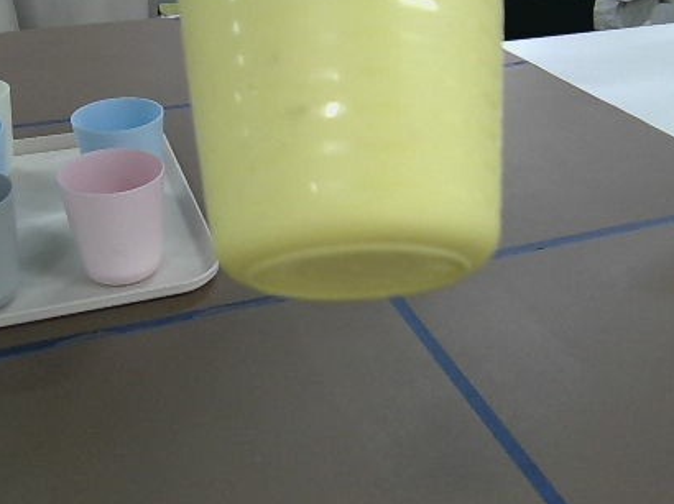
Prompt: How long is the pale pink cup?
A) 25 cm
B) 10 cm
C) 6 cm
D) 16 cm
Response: B

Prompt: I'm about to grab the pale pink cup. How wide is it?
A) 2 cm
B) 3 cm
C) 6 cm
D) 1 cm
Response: C

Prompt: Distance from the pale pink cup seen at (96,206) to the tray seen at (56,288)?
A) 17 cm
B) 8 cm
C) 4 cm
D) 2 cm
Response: B

